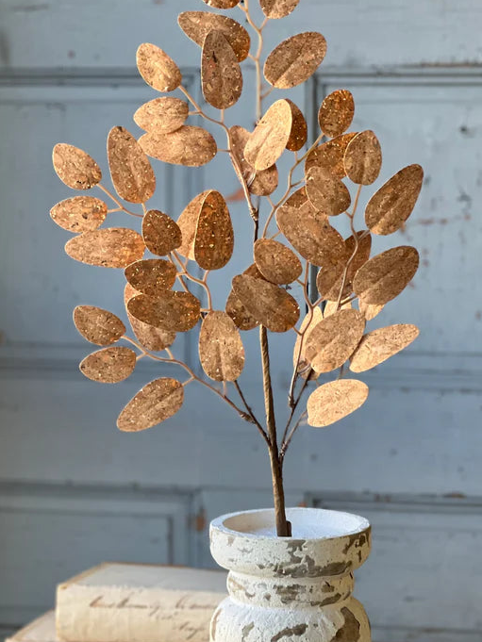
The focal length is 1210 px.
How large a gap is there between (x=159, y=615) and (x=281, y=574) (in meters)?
0.26

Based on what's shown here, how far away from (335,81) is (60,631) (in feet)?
3.61

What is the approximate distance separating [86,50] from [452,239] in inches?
25.9

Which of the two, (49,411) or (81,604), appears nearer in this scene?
(81,604)

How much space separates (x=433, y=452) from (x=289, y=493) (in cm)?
23

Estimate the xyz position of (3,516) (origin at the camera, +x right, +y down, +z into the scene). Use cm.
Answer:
(-40, 33, 201)

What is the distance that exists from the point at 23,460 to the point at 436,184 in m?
0.81

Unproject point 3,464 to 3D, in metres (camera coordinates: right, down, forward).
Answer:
(-0.40, 0.24, 2.01)

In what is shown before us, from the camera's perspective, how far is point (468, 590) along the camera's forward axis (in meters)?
1.85

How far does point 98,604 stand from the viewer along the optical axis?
3.46 feet

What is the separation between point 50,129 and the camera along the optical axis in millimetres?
1985

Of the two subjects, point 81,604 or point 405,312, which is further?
point 405,312

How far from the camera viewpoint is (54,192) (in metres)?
1.98

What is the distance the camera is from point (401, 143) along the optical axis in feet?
6.15

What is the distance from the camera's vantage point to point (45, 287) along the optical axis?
1995 mm

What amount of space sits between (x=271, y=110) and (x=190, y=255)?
0.13 meters

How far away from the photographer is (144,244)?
863mm

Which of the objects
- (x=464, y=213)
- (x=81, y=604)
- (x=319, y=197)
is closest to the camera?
(x=319, y=197)

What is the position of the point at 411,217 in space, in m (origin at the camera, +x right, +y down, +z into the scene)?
(0.26, -0.16, 1.85)

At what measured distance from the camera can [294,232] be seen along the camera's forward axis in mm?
819

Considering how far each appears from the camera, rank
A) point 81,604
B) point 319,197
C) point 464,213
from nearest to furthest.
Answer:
point 319,197
point 81,604
point 464,213

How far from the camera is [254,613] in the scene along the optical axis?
2.72ft

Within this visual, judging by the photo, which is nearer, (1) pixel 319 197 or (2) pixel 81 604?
(1) pixel 319 197
